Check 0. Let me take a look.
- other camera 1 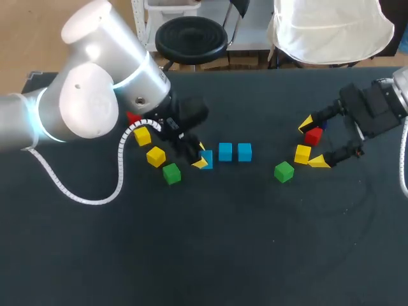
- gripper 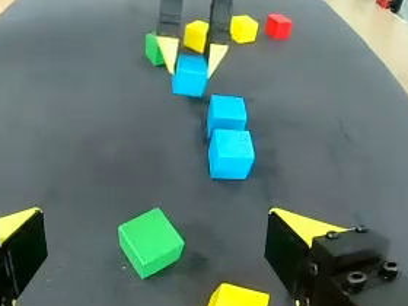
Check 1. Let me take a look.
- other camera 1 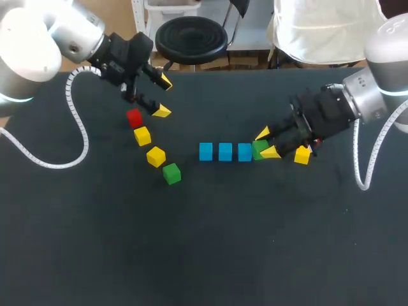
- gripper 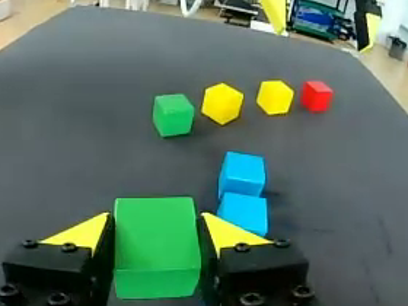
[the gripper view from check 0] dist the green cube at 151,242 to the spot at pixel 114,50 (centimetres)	27.4
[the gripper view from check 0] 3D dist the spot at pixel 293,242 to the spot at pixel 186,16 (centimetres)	45.1
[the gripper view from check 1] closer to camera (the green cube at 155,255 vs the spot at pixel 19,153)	green cube at 155,255
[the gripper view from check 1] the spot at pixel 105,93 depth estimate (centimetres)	33.5
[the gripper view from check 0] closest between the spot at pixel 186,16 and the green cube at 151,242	green cube at 151,242
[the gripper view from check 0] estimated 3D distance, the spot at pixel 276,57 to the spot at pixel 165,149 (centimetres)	23.8
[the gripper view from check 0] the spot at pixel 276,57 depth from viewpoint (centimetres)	41.3
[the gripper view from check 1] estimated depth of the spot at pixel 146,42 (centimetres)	47.8
